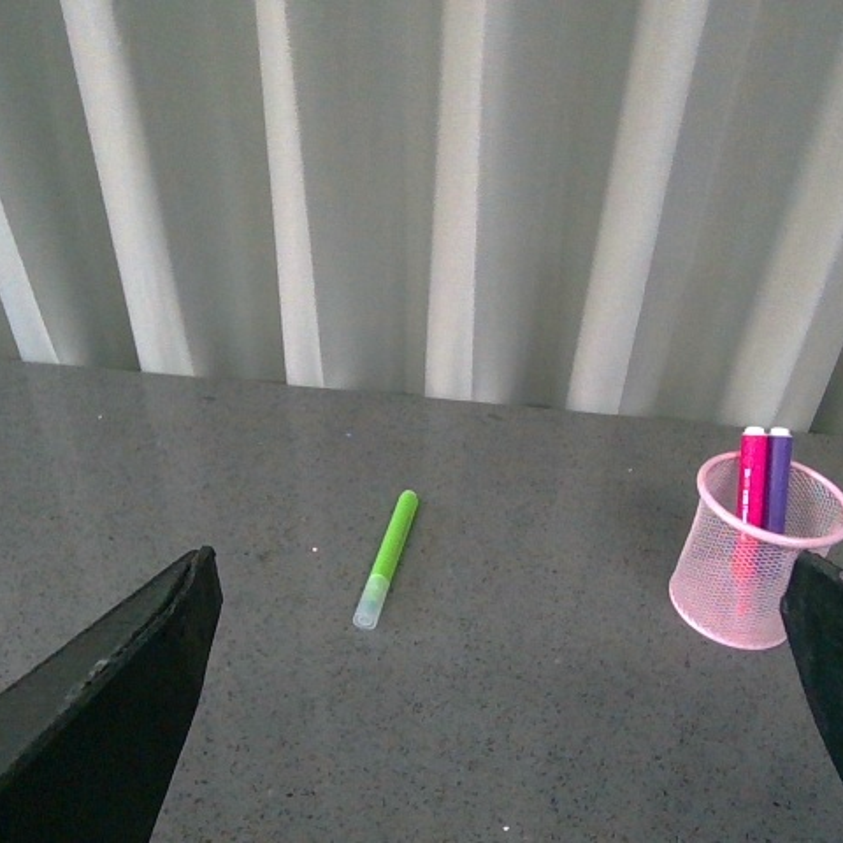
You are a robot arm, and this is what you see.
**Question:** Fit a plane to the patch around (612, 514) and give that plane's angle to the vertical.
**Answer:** 90°

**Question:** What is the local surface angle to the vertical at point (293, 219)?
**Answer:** 6°

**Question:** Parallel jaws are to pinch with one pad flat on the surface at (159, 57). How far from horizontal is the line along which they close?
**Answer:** 2°

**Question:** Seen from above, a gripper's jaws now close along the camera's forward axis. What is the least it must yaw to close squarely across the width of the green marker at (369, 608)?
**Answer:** 77°

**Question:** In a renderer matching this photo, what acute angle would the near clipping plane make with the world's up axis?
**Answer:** 31°

